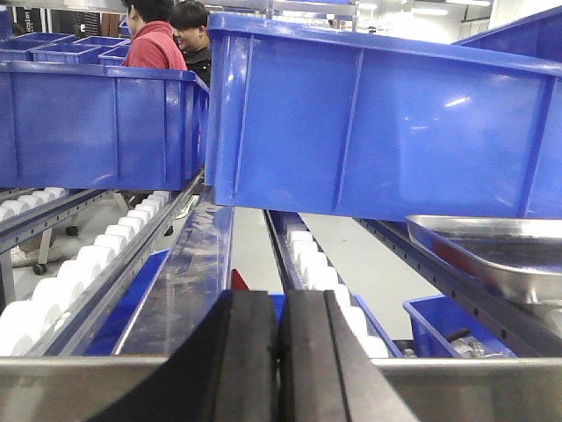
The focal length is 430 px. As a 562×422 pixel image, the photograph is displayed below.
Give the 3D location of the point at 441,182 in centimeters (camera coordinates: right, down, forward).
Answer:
(17.2, -0.9, 43.9)

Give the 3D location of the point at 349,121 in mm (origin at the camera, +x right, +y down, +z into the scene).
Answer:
(75, -66, 412)

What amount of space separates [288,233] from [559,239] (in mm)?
278

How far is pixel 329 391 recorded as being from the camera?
2.72 inches

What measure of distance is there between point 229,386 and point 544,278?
25.3 centimetres

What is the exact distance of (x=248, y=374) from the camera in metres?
0.07

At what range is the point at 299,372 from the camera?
0.07 m

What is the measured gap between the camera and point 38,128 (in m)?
0.61

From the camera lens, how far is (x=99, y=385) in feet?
0.48

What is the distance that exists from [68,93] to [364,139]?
42.0cm

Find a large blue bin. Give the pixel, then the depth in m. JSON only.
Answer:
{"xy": [378, 123], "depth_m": 0.418}

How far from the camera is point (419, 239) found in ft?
1.22

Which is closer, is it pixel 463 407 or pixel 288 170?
pixel 463 407

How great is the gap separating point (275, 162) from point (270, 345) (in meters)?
0.34

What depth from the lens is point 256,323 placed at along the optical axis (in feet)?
0.29

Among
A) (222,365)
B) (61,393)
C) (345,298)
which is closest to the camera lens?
(222,365)

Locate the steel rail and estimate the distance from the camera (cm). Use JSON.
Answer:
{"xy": [79, 387], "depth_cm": 14.6}

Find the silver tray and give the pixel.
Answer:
[491, 255]

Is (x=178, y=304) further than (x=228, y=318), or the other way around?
(x=178, y=304)

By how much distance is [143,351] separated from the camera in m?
0.18
